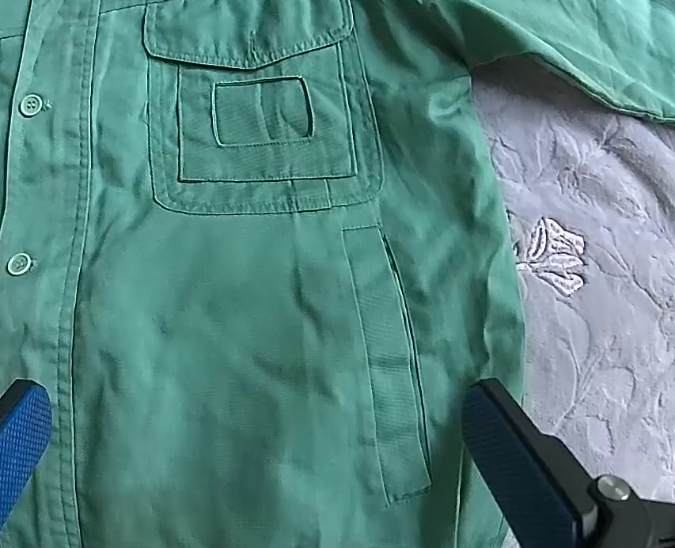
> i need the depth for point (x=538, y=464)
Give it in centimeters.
The depth is 8.6 cm.
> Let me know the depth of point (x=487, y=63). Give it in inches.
13.3 in.
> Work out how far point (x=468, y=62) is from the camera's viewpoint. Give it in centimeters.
It's 33.8 cm away.
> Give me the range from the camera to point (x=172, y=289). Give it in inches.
Approximately 11.2 in.
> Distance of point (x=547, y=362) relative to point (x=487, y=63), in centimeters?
roughly 22.0 cm
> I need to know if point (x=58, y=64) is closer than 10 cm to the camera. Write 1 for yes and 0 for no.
0
